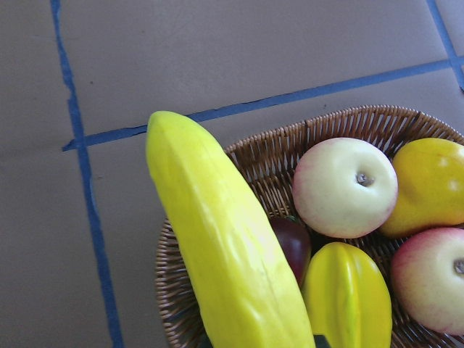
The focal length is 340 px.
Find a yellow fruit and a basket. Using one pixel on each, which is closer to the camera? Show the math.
Yellow fruit: pixel (427, 188), depth ≈ 26.3 cm
Basket: pixel (275, 144), depth ≈ 29.3 cm
Depths: 26.3 < 29.3
Closer: yellow fruit
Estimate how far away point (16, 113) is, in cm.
31.9
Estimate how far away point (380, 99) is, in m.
0.352
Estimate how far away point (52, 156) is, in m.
0.314
